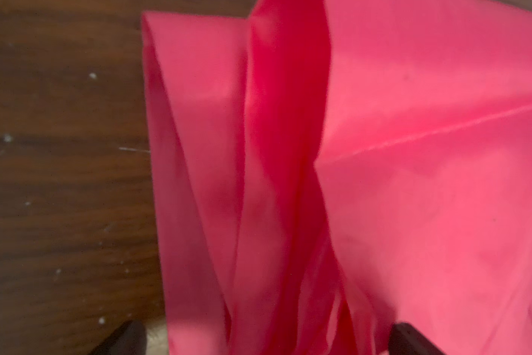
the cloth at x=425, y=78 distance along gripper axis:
0.015 m
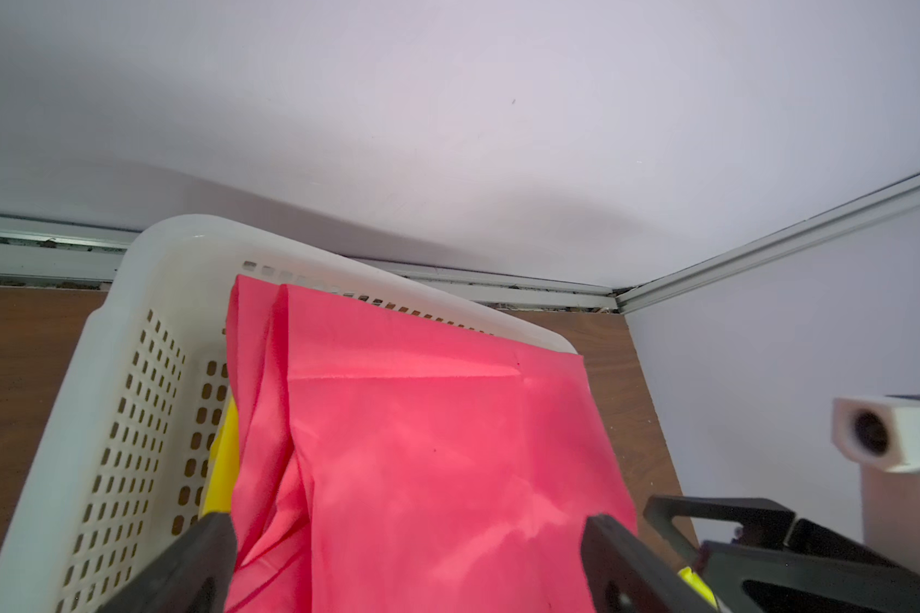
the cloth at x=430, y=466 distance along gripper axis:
0.077 m
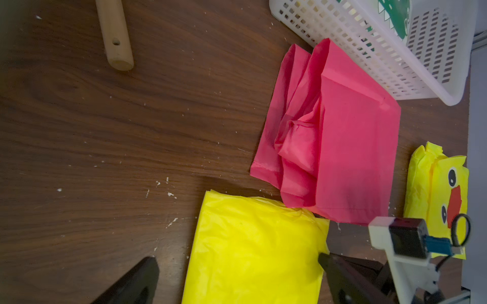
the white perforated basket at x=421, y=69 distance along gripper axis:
0.190 m
